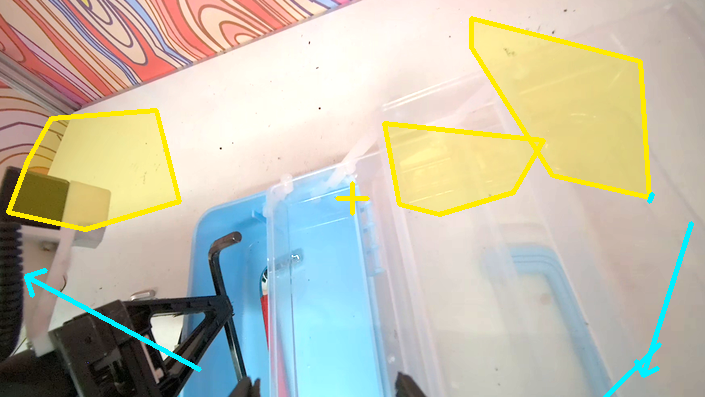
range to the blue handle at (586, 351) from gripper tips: 199 mm.
